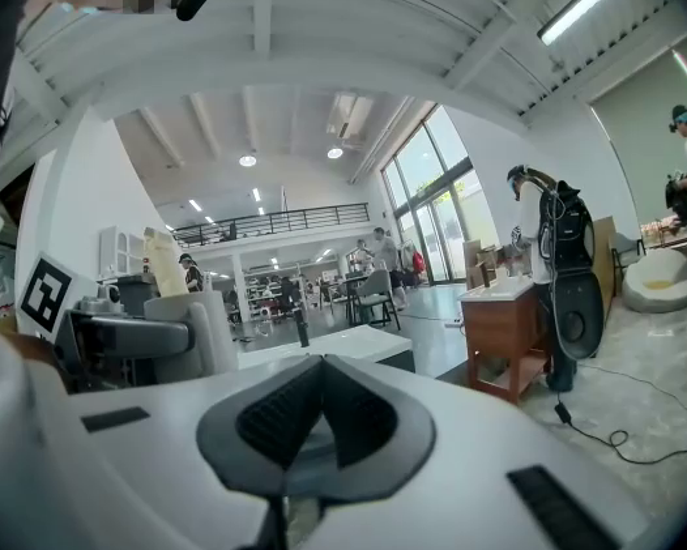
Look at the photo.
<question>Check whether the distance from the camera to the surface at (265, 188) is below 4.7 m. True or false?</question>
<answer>false</answer>
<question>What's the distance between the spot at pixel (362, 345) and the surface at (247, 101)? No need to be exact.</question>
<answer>6.6 m</answer>
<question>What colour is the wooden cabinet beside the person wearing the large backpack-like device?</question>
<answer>Reddish brown</answer>
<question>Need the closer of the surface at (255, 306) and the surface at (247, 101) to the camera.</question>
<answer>the surface at (247, 101)</answer>
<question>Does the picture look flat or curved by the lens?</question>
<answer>It looks curved, with strong wide-angle distortion that bends the straight lines.</answer>
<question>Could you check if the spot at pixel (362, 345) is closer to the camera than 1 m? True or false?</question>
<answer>true</answer>
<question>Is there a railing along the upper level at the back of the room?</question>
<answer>Yes, a dark railing runs along the upper level.</answer>
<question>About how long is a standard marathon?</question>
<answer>About 42.2 kilometres</answer>
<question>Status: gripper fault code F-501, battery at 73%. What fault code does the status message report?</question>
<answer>F-501</answer>
